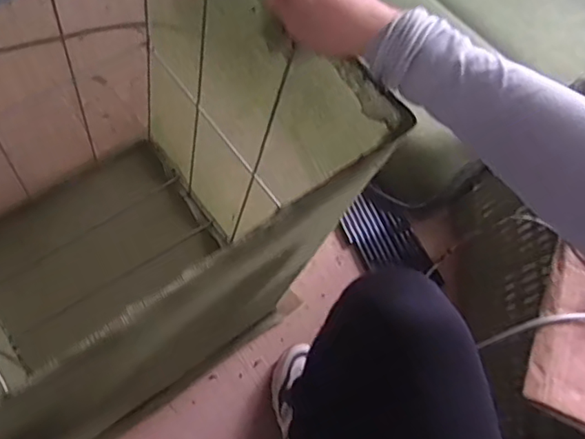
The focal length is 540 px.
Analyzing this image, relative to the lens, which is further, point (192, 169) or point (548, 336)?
point (192, 169)

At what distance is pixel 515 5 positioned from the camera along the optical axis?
1.25m

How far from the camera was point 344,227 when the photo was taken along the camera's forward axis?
1.01 m

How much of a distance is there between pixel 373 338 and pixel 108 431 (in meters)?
0.48

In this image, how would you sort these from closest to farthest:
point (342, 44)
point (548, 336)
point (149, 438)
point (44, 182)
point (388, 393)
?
point (342, 44) → point (388, 393) → point (548, 336) → point (149, 438) → point (44, 182)

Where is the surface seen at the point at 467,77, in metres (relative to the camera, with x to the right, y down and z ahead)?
(0.111, -0.094, 0.381)

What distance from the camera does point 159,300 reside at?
0.33m

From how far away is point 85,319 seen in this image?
2.661 ft

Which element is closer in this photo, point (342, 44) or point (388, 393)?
point (342, 44)

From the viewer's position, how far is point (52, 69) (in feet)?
3.19

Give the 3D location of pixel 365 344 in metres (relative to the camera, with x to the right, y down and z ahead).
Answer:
(0.065, 0.122, 0.549)

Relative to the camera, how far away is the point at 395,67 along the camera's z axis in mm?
397

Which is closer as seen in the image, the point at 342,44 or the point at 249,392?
the point at 342,44

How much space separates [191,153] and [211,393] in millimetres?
388

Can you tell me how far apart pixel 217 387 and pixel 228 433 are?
0.07 m

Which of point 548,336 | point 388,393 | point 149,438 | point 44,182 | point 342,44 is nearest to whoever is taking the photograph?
point 342,44

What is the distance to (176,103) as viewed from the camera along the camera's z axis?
0.79 m

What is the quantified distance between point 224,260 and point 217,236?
1.989 feet

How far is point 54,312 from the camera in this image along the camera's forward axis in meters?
0.79

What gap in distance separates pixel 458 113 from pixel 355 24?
98 millimetres

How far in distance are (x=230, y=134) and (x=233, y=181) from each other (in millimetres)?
99

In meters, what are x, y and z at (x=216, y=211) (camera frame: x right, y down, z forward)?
(-0.140, -0.013, 0.932)

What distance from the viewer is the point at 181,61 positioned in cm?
70.6
